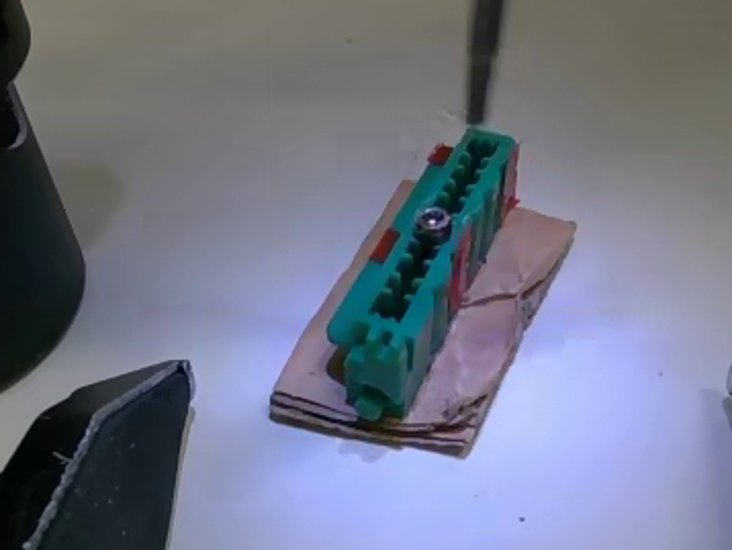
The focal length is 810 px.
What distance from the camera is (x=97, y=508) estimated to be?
0.08 metres

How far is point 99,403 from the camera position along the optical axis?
8.6cm

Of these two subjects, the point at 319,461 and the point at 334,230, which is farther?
the point at 334,230

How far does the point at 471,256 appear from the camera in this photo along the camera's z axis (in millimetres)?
114

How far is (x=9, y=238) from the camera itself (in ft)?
0.35

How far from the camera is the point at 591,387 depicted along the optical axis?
0.11 meters

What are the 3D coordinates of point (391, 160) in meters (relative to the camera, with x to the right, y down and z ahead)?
(0.005, -0.021, 0.151)

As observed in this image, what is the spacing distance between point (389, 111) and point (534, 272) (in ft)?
0.18

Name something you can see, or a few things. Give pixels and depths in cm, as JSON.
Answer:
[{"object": "small green-topped block", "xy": [422, 260], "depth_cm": 10.8}]

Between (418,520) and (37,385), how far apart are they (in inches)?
2.32

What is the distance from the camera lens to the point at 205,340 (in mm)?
121

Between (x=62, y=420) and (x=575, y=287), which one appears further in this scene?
(x=575, y=287)

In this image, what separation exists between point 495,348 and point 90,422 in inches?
2.22

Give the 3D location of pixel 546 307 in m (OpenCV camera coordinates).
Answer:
(0.028, 0.005, 0.122)

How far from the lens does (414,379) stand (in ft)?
0.34

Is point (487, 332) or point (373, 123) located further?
point (373, 123)

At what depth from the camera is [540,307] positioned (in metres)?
0.12
